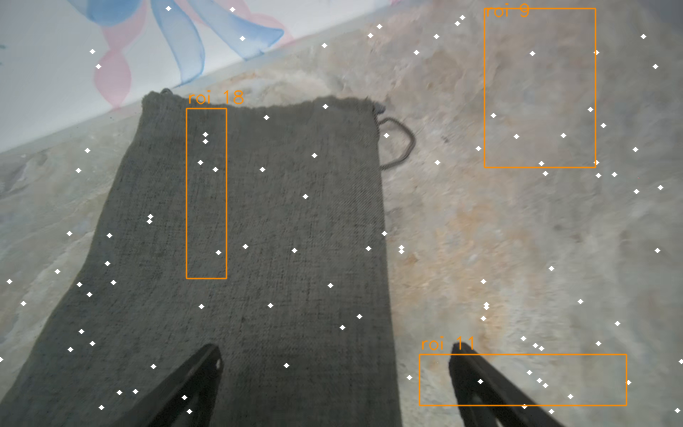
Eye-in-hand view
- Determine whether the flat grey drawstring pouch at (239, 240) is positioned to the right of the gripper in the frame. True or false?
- false
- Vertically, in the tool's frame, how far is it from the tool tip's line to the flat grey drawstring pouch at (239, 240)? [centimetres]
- Should be 0.2 cm up.
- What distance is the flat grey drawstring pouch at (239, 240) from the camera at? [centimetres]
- That's 16.2 cm.
